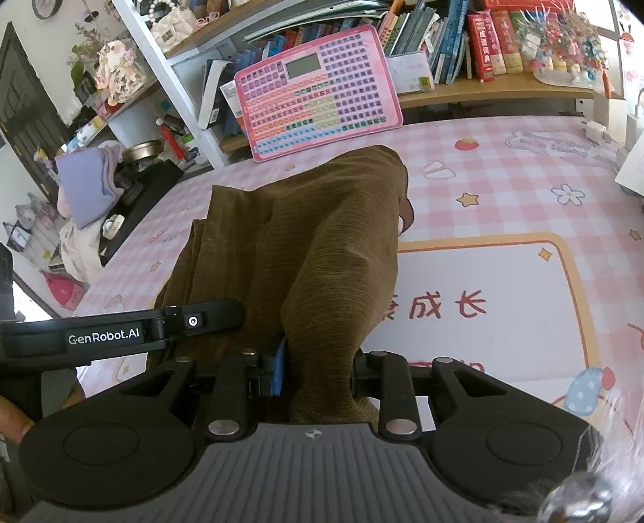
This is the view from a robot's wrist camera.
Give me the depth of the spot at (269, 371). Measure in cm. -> 9.0
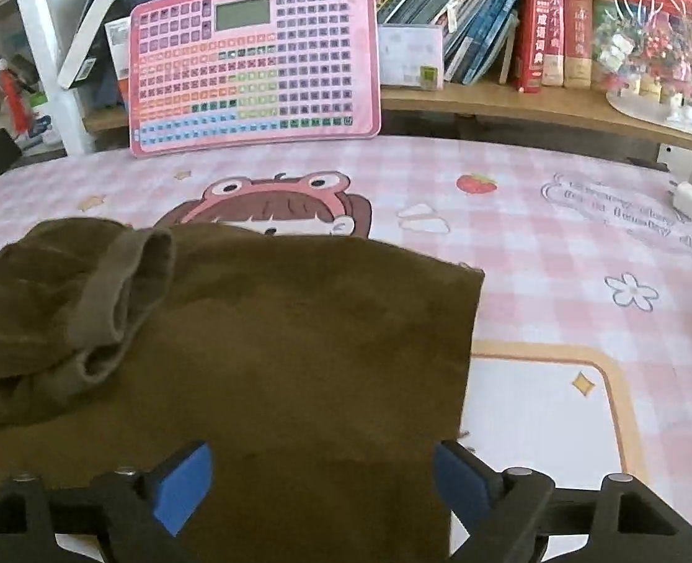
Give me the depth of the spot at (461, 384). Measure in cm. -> 21.6
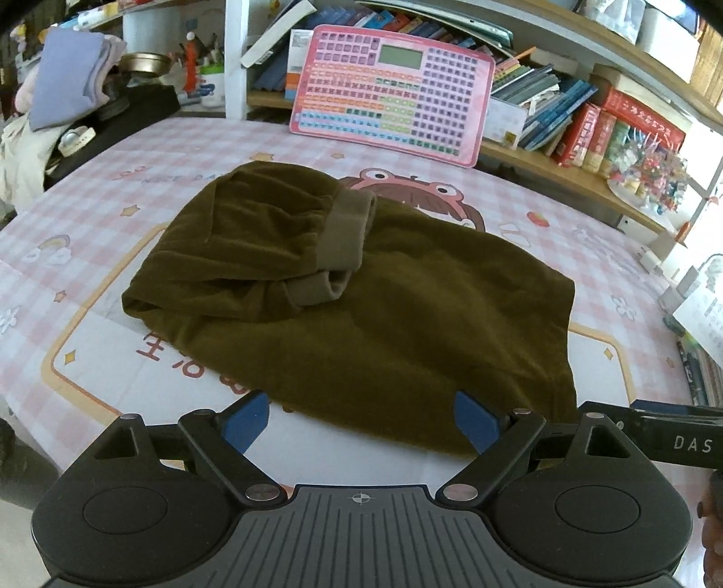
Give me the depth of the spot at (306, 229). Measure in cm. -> 24.0
